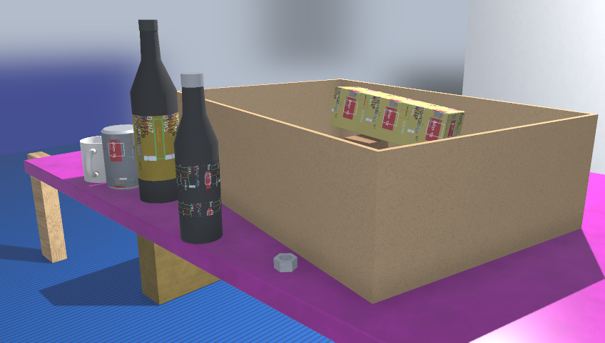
Question: Depth reading at the box near (393, 116)?
Answer: 82.4cm.

Question: How far away does the nut near (285, 262) sit from the point where this was shot?
Answer: 63.9cm.

Question: Camera distance of the can near (120, 156)?
Answer: 94.6cm.

Question: From the camera's point of view, is point (297, 122) or the bottle near (197, 166) farther away?
Answer: Point (297, 122).

Question: What's the depth of point (295, 316) in this frame?
Answer: 58.9cm.

Question: Are the camera and point (337, 334) less than 100cm apart? Return a boolean.
Answer: True

Question: If you measured straight from the nut near (285, 262) to the bottle near (197, 166) with a ruler, what would you get?
Answer: 17.7cm.

Question: Tell me the distance between the camera and point (343, 163).
Answer: 57.6cm.

